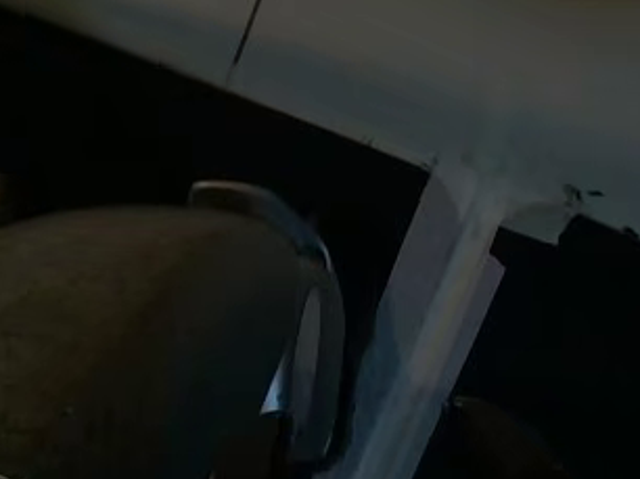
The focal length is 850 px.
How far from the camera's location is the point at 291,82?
25.26 inches

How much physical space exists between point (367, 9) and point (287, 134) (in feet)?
0.35

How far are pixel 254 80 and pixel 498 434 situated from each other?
57.0 cm

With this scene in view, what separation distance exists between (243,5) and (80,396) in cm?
55.5

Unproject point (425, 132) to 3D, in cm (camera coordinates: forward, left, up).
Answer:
(63.1, -7.6, 7.7)

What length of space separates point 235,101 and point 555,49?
234 millimetres

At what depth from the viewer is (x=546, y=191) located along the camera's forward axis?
624 millimetres

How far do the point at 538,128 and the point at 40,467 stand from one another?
0.56 m

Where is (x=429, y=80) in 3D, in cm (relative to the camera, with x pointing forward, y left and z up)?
(62.9, -7.9, 11.4)

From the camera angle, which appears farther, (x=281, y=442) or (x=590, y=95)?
(x=590, y=95)

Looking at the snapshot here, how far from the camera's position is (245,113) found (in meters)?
0.65

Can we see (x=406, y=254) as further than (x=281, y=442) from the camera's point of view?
Yes

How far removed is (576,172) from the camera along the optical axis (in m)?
0.62

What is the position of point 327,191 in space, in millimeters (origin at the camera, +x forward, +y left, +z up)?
(643, -5, 35)

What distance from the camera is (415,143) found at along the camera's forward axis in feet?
2.08

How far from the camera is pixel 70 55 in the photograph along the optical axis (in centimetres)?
65.7

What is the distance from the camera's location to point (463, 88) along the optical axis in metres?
0.63

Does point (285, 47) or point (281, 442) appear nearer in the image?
point (281, 442)

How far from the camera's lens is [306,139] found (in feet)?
2.11

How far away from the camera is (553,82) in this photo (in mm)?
619

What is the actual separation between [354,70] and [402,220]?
0.12 meters
